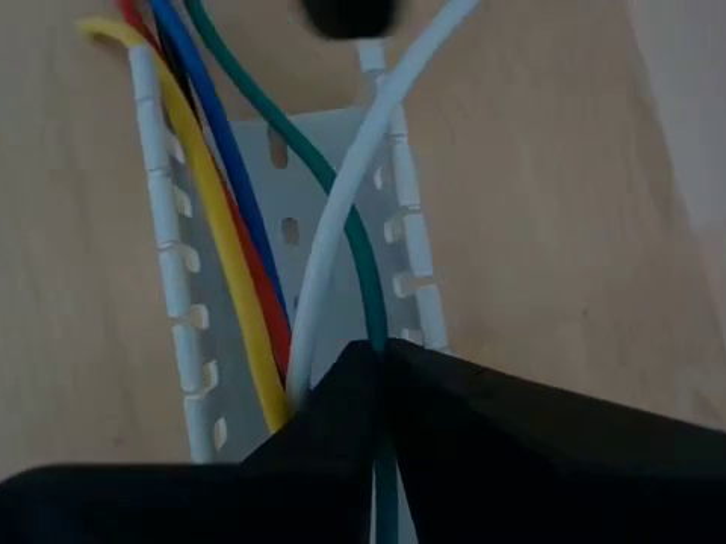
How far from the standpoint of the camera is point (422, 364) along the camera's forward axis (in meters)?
0.09

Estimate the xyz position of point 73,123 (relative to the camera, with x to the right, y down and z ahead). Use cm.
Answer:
(-8.3, -4.3, 13.5)

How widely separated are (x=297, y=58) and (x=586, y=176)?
9.4 cm

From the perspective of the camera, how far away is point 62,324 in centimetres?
13.1

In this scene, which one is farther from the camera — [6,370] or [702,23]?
[702,23]

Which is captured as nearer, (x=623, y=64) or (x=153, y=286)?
(x=153, y=286)

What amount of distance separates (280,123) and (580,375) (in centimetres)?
11.4

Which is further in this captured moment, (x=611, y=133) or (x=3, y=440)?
(x=611, y=133)

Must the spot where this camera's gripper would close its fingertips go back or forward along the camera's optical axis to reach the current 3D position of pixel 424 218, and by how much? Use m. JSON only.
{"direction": "forward", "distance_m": 0.036}

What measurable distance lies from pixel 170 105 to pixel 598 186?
12.6 centimetres

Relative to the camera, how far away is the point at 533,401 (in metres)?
0.06

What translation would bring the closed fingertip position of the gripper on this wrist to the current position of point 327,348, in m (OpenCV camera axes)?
(-0.015, 0.002, 0.030)

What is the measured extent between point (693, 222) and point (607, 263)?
3.2cm

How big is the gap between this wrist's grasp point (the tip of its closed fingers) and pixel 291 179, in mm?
62

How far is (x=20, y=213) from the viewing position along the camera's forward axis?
132mm

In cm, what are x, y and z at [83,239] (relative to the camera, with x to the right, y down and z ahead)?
(-7.9, -0.9, 13.3)

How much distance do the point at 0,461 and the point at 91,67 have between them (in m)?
0.11

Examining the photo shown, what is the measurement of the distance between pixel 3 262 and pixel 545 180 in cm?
15.8

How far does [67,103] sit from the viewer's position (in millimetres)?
135

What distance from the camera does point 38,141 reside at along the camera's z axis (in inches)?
5.27

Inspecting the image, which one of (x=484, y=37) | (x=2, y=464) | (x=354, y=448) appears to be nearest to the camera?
(x=354, y=448)

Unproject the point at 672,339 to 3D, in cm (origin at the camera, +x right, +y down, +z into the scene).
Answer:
(9.4, 2.1, 15.3)

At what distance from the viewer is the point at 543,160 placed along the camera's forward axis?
0.497 ft

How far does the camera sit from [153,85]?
0.12 m

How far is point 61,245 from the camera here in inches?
5.22

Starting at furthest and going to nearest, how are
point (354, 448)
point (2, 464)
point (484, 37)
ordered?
point (484, 37)
point (2, 464)
point (354, 448)

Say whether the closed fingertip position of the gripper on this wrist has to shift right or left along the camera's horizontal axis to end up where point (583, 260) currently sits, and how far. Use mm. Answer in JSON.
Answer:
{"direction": "right", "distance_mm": 62}
